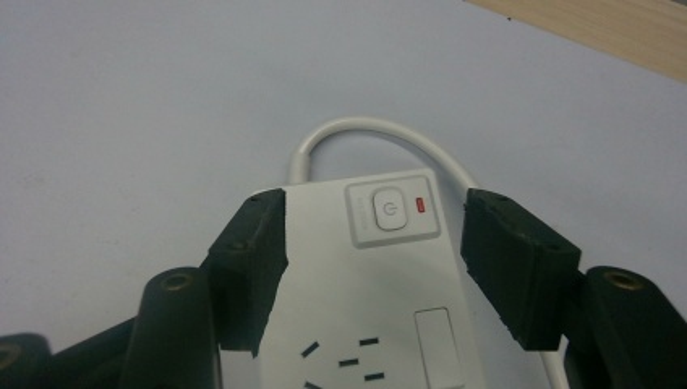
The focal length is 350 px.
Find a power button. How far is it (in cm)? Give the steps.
Position in the image: (389, 211)
Edges: (386, 189), (392, 229)
Size in the image = sqrt((392 - 386)^2 + (229 - 189)^2) = 40 px
Physical size: about 1.8 cm
Distance = focal length * physical size / size in the image = 350 * 1.8 / 40 = 15.8 cm
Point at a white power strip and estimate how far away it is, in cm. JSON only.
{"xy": [365, 323], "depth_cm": 13.8}
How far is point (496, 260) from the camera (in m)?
0.084
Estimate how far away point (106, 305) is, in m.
0.162
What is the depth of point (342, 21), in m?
0.216
